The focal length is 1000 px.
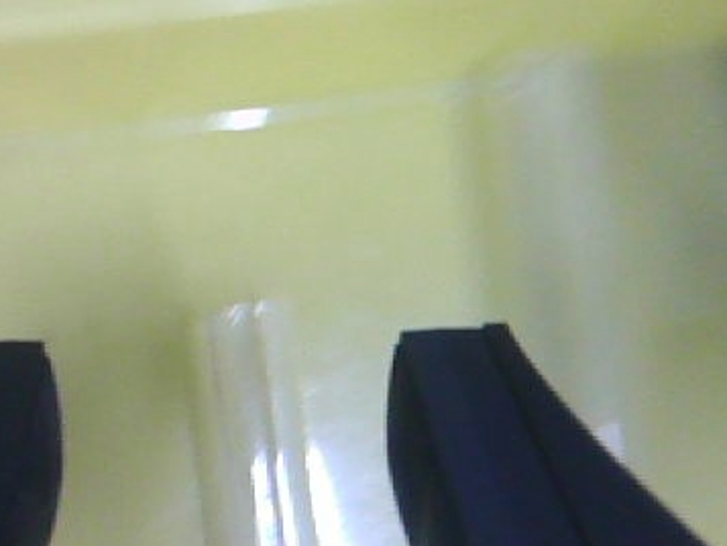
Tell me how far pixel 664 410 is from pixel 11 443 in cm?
16.8

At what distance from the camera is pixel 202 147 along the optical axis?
193 mm

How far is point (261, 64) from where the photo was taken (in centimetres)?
18.1

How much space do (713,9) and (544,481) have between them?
6.52 inches

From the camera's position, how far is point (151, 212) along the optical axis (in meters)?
0.188

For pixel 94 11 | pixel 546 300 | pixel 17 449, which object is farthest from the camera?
pixel 546 300

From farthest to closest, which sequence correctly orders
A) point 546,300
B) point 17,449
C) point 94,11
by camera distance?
point 546,300 → point 94,11 → point 17,449

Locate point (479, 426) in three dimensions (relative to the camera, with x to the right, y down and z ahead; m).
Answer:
(0.010, 0.013, 0.092)

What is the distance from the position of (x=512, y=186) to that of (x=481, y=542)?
0.481 ft

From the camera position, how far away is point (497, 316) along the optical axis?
214 millimetres

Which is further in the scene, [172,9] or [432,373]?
[172,9]

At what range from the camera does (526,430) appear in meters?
0.094

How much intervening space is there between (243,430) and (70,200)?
5.4 centimetres

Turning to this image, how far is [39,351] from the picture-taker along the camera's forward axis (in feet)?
0.321

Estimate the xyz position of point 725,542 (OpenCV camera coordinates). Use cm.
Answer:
(7.2, 5.4, 22.6)

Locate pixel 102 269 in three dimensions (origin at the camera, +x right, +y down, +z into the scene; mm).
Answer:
(-48, 0, 184)

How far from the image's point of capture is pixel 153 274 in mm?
188

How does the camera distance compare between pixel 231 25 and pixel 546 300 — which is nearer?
pixel 231 25

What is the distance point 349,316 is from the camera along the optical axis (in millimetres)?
202

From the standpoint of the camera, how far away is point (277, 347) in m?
0.195

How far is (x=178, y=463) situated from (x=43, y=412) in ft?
0.309

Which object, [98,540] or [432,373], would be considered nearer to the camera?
[432,373]

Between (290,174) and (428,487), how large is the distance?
0.116 meters
